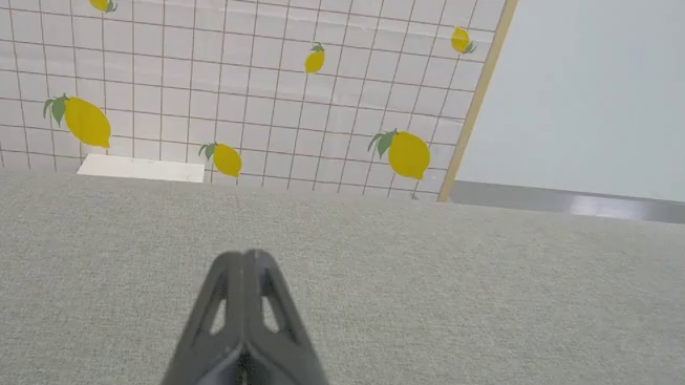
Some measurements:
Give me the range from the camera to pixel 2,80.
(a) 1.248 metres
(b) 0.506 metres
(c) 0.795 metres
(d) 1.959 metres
(c) 0.795 metres
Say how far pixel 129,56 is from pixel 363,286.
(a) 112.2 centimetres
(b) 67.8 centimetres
(b) 67.8 centimetres
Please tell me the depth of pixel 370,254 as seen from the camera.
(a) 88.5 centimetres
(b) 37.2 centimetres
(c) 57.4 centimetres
(b) 37.2 centimetres
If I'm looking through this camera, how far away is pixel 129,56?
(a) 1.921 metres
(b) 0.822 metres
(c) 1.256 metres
(b) 0.822 metres
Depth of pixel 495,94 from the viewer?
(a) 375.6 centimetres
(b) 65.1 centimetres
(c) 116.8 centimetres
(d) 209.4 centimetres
(c) 116.8 centimetres
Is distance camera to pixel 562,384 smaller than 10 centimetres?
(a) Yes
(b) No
(b) No
